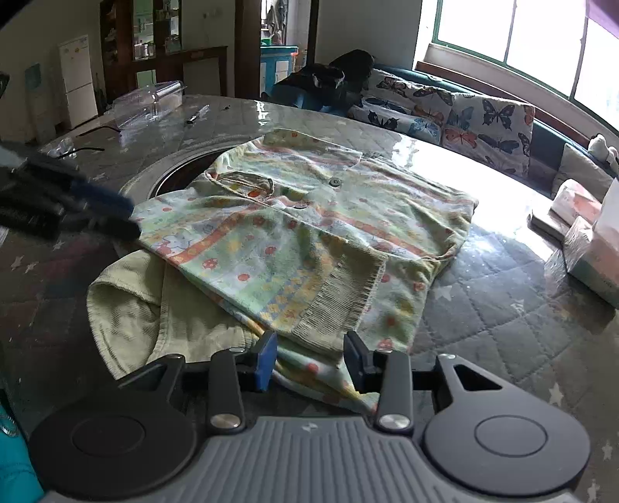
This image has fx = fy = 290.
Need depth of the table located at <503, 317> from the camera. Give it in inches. 8.4 in
